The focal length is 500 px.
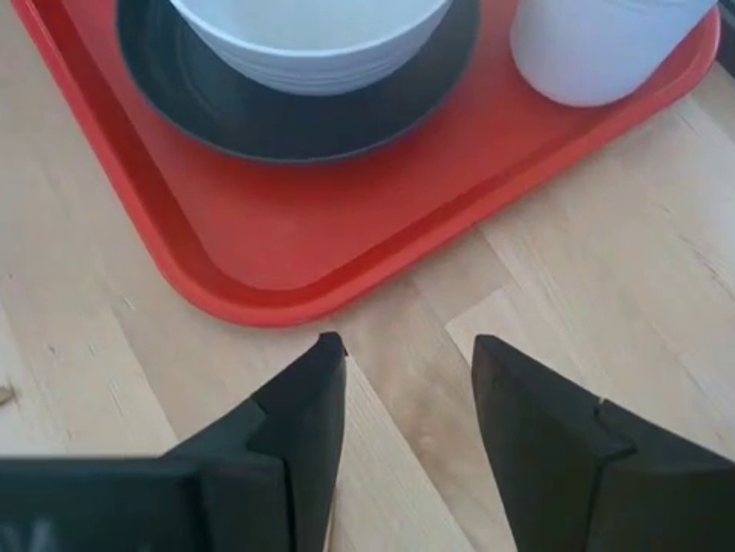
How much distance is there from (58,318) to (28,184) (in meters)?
0.081

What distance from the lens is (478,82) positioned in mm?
294

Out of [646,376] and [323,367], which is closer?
[323,367]

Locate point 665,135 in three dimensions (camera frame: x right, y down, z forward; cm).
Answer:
(17.8, -8.4, 29.5)

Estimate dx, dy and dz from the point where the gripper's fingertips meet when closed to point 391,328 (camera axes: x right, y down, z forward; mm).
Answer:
(3, 10, 154)

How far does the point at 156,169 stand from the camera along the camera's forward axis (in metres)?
0.275

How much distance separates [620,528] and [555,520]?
0.056 ft

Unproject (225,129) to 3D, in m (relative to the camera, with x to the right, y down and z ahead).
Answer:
(-0.074, -0.077, 0.259)

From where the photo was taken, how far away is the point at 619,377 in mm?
262

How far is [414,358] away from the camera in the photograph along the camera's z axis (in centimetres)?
26.1

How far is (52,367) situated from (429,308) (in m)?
0.198

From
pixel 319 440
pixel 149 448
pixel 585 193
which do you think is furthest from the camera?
pixel 585 193

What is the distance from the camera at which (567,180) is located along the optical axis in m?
0.286

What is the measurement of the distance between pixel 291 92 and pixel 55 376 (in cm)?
18.8

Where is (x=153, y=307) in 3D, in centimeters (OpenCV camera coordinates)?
(-11.4, 1.7, 26.3)

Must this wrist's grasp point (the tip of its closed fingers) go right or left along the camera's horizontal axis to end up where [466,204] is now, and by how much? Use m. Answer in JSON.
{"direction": "right", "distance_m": 0.042}

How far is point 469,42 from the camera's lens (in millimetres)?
267

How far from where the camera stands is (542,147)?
0.281 meters

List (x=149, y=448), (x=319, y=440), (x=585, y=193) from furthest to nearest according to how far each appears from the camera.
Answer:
(x=585, y=193) → (x=149, y=448) → (x=319, y=440)

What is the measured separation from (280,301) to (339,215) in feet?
0.193

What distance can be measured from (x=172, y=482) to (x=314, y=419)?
35mm

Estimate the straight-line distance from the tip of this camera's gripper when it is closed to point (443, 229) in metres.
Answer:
0.152

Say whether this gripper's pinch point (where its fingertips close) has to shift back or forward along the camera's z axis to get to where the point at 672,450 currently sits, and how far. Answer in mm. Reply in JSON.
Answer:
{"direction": "back", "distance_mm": 50}

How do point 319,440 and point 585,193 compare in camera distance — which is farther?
point 585,193

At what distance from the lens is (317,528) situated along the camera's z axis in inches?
2.93

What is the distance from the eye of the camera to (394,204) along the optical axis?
0.276 m

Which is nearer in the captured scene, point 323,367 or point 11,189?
point 323,367
